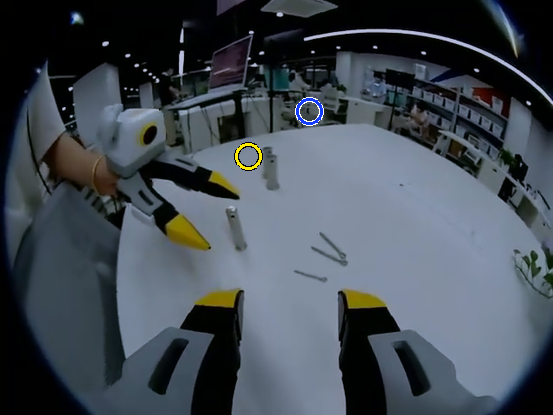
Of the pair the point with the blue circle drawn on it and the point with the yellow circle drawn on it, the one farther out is the point with the blue circle drawn on it.
